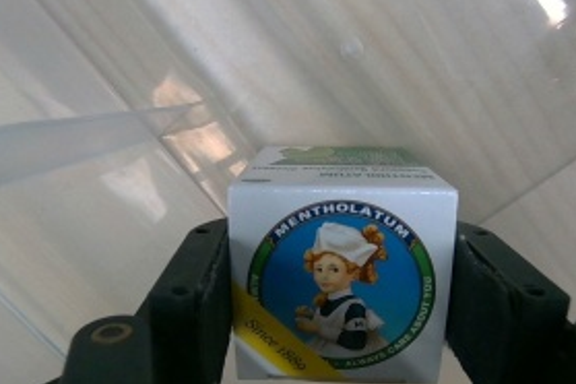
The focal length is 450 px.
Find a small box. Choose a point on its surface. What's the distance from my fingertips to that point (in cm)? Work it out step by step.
Where the fingertips would meet: pixel (334, 252), depth ≈ 11.2 cm
Small box: pixel (343, 211), depth ≈ 8.3 cm
Ahead = object depth − fingertip depth = 8.3 − 11.2 = -2.9 cm
Right of the fingertips ≈ -0.1 cm
Down from the fingertips ≈ -0.9 cm
Distance = √(ahead² + right² + down²) = √((-2.9)² + (-0.1)² + (-0.9)²) = 3.0 cm
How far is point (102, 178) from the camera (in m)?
0.160
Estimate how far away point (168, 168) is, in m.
0.157
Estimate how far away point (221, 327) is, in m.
0.083
